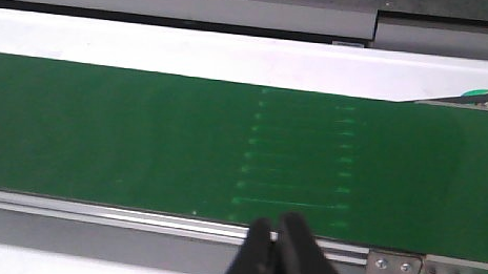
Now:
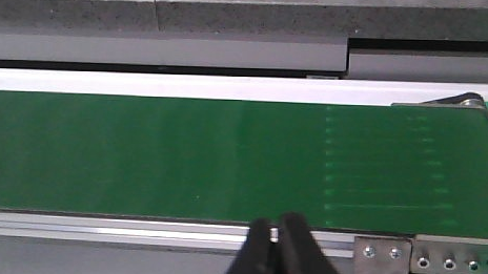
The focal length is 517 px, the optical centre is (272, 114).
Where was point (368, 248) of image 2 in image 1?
[381, 260]
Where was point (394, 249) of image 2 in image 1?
[405, 264]
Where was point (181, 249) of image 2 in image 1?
[207, 241]
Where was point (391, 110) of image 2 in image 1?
[414, 109]
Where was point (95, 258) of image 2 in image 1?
[126, 231]
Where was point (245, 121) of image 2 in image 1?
[271, 111]
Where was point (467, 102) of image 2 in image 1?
out of view
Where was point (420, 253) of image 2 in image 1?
[428, 271]
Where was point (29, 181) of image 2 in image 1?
[68, 166]
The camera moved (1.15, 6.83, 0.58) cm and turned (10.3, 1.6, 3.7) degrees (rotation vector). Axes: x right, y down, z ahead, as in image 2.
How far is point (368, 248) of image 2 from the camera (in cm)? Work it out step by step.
Same point in image 1: (381, 260)
Lens distortion: small
With the camera's turn undone = (381, 260) rotated by (-10.3, -1.6, -3.7) degrees = (386, 358)
Parallax in y = 358 - 248 = 110 px
Pixels from centre = 358 - 114 = 244 px
Depth = (focal length * move down - pixels from centre * move ahead) / parallax = (517 * 6.83 - 244 * 0.58) / 110 = (3531.11 - 141.52) / 110 = 3389.59 / 110 = 30.8 cm
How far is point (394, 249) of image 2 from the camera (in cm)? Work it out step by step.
Same point in image 1: (405, 264)
Lens distortion: small
With the camera's turn undone = (405, 264) rotated by (-10.3, -1.6, -3.7) degrees = (412, 361)
Parallax in y = 361 - 249 = 112 px
Pixels from centre = 361 - 114 = 247 px
Depth = (focal length * move down - pixels from centre * move ahead) / parallax = (517 * 6.83 - 247 * 0.58) / 112 = (3531.11 - 143.26) / 112 = 3387.85 / 112 = 30.2 cm
